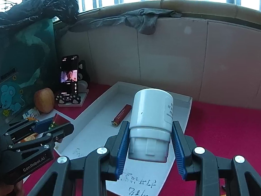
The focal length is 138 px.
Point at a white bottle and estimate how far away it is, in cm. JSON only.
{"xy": [151, 116], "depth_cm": 10.2}
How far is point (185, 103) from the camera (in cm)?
39.0
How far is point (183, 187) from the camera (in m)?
0.21
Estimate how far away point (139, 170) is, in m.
0.24
